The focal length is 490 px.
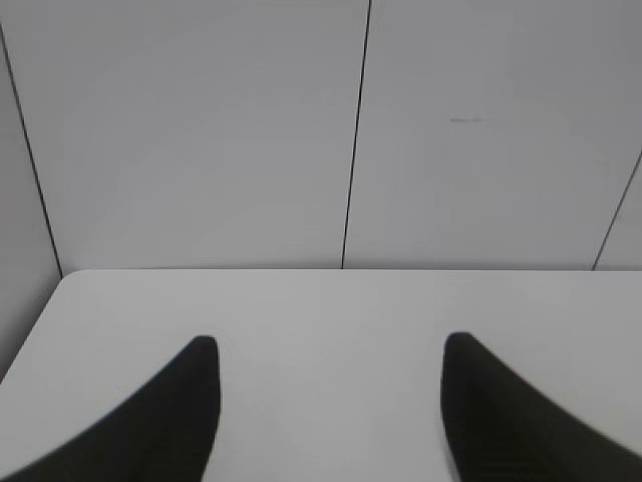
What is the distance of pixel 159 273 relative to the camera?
57.7 cm

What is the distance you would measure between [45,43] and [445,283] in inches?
18.92

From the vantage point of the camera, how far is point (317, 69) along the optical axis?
0.474m

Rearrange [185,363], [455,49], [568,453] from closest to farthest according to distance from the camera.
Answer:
[568,453] → [185,363] → [455,49]

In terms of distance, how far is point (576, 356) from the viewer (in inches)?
19.52

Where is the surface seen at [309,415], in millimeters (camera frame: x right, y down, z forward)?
(-12, 159, 417)

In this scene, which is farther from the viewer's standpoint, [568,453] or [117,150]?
[117,150]

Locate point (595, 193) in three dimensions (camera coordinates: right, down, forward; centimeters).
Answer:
(31.1, -3.9, 57.0)

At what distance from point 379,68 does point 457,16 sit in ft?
0.275

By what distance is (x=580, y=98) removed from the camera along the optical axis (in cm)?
51.0

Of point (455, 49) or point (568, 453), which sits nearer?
point (568, 453)

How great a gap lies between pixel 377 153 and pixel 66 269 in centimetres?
37.7

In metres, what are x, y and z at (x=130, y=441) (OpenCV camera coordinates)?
(-0.028, 0.031, 0.073)

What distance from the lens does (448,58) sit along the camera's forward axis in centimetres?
47.9

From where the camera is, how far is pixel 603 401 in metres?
0.450

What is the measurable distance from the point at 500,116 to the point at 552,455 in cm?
49.2

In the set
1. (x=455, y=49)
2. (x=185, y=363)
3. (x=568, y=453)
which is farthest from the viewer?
(x=455, y=49)

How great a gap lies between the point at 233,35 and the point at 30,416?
0.367 meters

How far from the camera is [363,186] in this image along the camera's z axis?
0.543 meters

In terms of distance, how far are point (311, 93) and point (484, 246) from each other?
0.281 metres

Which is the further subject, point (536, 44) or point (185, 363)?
point (536, 44)

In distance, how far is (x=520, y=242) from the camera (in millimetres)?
598

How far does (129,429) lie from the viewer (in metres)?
0.076
